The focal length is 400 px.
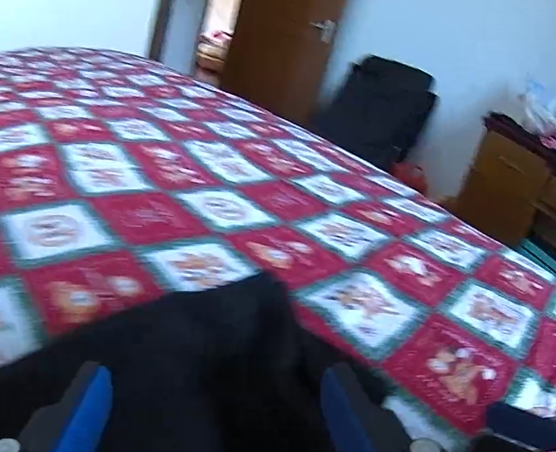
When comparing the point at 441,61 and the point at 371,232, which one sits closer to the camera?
the point at 371,232

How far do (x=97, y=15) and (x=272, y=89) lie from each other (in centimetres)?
130.0

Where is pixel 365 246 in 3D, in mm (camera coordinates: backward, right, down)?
(-441, 98, 21)

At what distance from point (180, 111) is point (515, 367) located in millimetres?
712

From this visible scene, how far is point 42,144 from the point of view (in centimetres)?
45.4

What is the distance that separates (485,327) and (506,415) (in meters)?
0.150

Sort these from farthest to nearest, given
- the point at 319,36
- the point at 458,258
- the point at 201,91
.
the point at 319,36, the point at 201,91, the point at 458,258

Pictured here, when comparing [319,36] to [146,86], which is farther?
[319,36]

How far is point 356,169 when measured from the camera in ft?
2.454

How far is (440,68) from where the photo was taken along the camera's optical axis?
202.4 cm

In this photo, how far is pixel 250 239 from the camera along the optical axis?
1.319ft

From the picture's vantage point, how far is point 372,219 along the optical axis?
0.511m

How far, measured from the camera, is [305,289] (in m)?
0.348

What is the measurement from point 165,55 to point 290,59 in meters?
2.025

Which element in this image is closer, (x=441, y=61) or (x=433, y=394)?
(x=433, y=394)

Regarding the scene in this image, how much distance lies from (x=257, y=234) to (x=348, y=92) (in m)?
2.131

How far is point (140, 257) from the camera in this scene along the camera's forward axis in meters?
0.317

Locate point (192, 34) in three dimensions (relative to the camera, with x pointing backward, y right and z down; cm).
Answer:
(-407.7, -87.6, -217.9)

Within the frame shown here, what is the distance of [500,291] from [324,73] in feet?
7.639

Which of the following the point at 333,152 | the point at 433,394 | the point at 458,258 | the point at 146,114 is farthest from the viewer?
the point at 333,152

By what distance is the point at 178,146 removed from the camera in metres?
0.590

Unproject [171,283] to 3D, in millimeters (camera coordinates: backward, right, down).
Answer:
(-301, -82, 44)

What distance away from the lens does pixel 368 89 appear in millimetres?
2249
